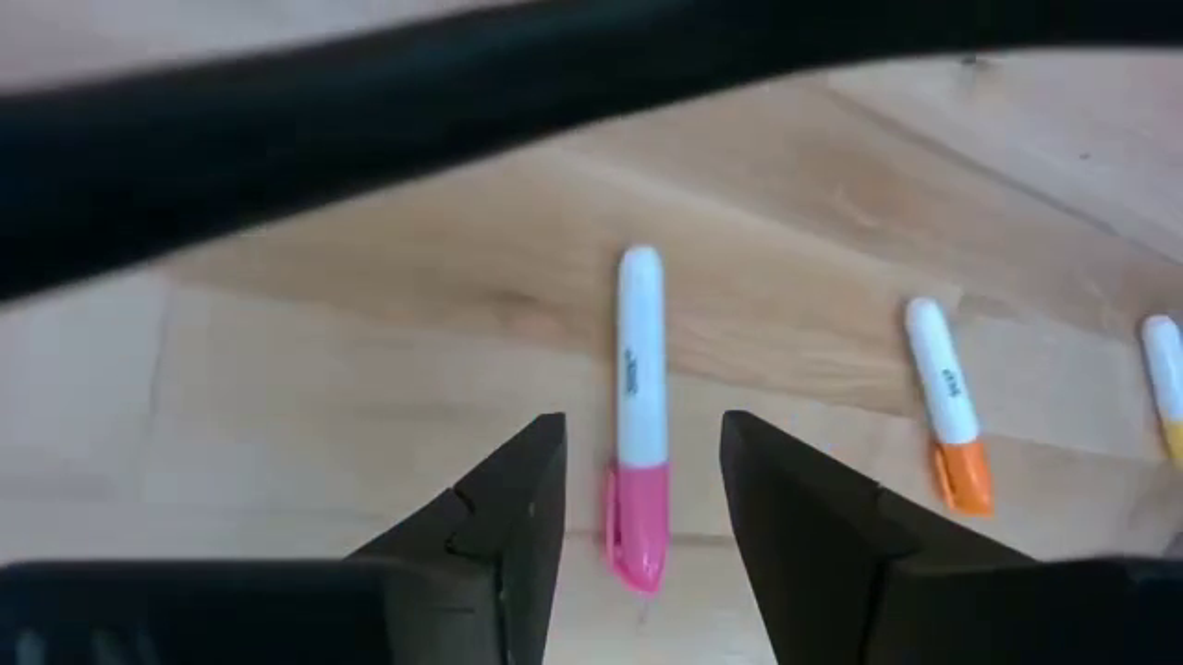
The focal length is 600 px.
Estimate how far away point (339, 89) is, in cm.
11.0
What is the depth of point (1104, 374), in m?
0.225
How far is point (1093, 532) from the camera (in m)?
0.251
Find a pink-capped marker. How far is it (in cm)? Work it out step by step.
Location: (634, 423)
Edges: (635, 246), (635, 590)
Span in pixels = 590 - 246 = 344 px
Physical span ≈ 8.9 cm
Distance from the camera = focal length * physical span / span in pixels = 600 * 8.9 / 344 = 15.5 cm
